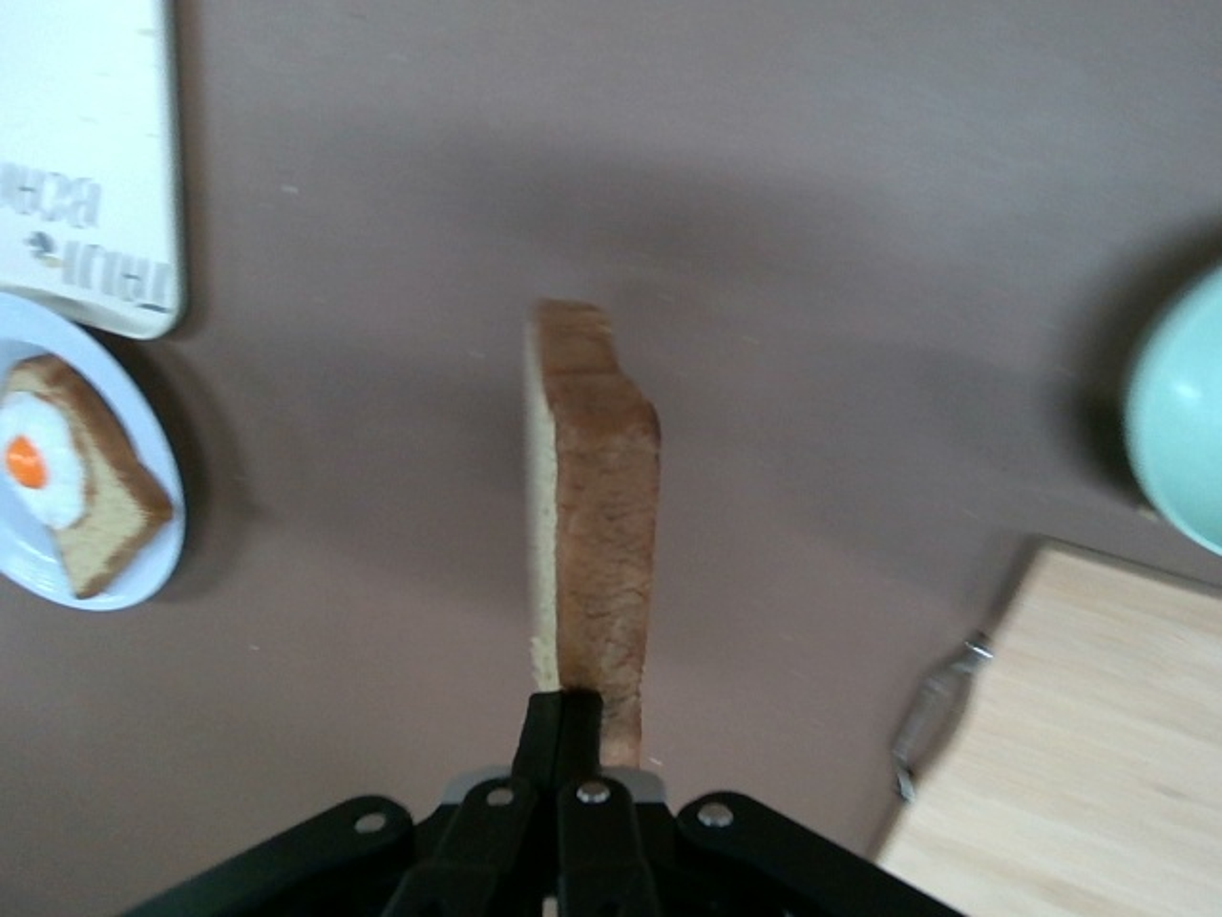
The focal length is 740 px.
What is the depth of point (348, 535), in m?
0.470
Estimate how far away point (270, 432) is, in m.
0.458
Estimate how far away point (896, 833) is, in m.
0.425
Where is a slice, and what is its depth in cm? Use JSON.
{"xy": [594, 516], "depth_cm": 13.8}
